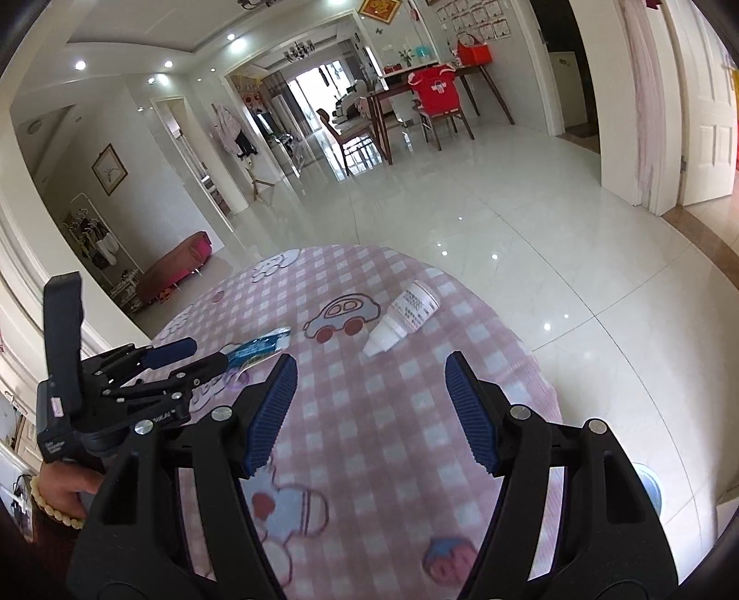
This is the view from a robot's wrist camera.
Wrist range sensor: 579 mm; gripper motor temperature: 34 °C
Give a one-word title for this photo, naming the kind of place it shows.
Home
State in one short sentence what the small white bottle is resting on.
The small white bottle is on a checkered cloth.
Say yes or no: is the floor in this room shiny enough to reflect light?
Yes, it is.
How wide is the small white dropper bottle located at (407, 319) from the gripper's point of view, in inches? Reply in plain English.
To grasp the small white dropper bottle located at (407, 319), the gripper must open about 0.8 in.
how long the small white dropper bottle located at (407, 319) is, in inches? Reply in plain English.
Tip to tip, the small white dropper bottle located at (407, 319) measures about 2.3 in.
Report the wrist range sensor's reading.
579 mm
